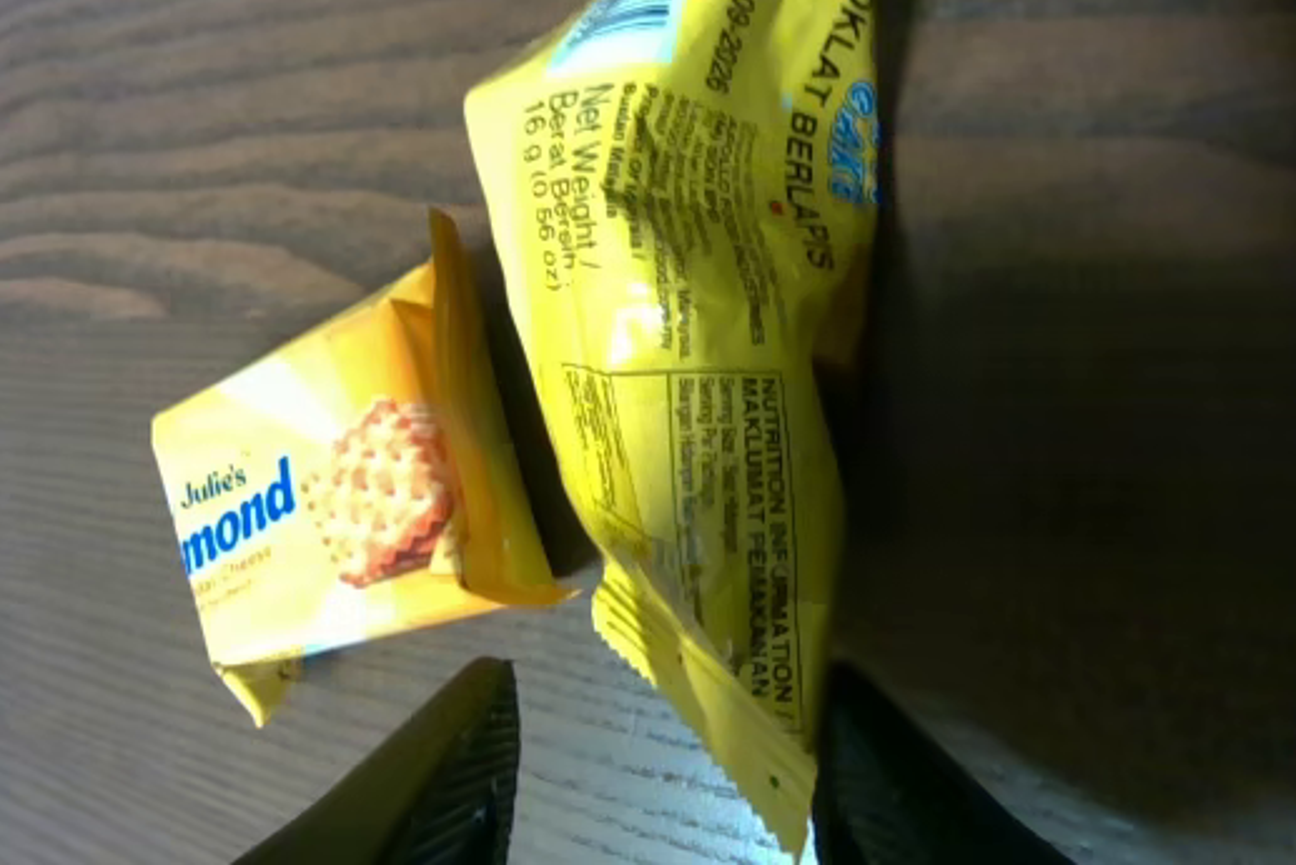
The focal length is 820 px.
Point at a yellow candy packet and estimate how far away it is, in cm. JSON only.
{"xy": [342, 480], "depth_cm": 12.2}
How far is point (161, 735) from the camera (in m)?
0.180
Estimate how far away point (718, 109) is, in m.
0.089
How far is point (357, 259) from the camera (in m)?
0.155
